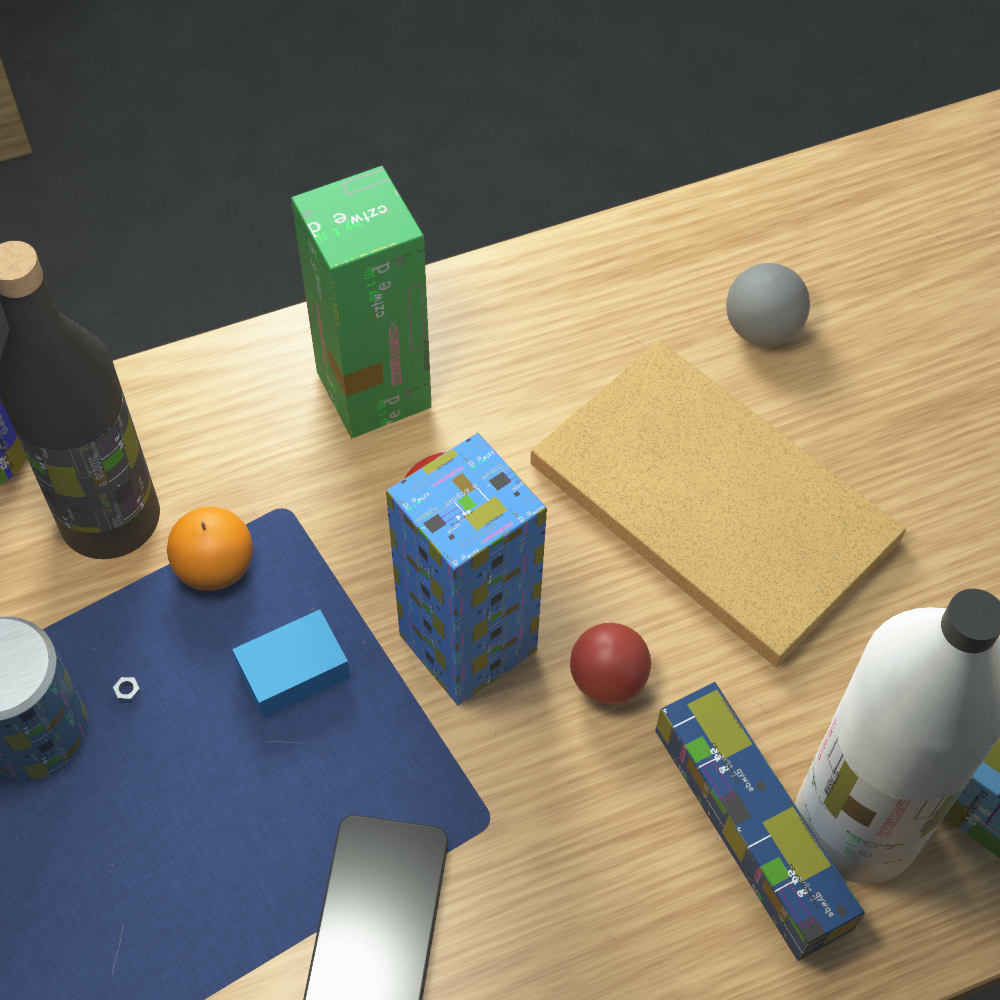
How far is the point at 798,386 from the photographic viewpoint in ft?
4.275

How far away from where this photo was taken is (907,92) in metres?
2.685

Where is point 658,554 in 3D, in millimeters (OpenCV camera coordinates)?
(116, 40, 1200)

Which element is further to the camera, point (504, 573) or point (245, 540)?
point (245, 540)

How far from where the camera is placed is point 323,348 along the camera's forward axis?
4.049 feet

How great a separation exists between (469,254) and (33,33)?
166.1cm

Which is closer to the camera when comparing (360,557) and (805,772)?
(805,772)

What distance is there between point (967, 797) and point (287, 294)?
5.244 feet

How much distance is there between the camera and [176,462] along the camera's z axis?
1260mm

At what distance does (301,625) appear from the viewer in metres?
1.159

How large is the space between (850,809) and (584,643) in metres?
0.219

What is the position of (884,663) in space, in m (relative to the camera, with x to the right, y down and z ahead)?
(0.212, 0.090, 0.905)

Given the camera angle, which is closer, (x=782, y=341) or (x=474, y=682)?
(x=474, y=682)

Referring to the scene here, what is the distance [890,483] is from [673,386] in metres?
0.182

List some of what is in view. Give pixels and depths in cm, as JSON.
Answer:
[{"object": "box", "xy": [718, 501], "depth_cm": 122.4}, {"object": "bottle", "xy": [71, 418], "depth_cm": 106.1}]

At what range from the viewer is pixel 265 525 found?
123.2cm

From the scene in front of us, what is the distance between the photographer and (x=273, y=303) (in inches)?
96.45

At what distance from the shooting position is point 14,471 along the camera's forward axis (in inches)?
48.95
